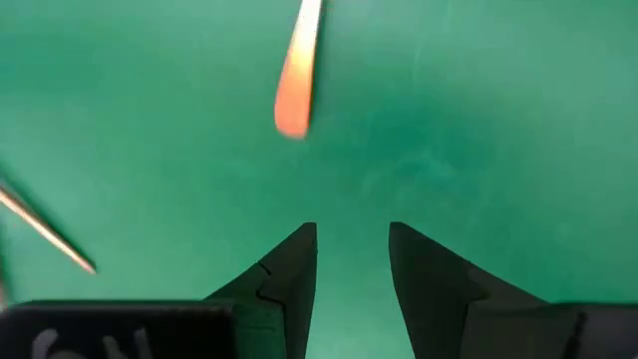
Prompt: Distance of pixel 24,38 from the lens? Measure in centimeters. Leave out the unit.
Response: 19.1

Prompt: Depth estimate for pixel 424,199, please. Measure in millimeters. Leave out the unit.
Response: 165

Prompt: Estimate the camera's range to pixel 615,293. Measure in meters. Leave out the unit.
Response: 0.157

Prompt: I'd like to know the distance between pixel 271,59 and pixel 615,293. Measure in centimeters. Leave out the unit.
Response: 20.5

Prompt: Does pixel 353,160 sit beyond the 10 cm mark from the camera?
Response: yes

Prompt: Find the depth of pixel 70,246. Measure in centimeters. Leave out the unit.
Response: 23.3

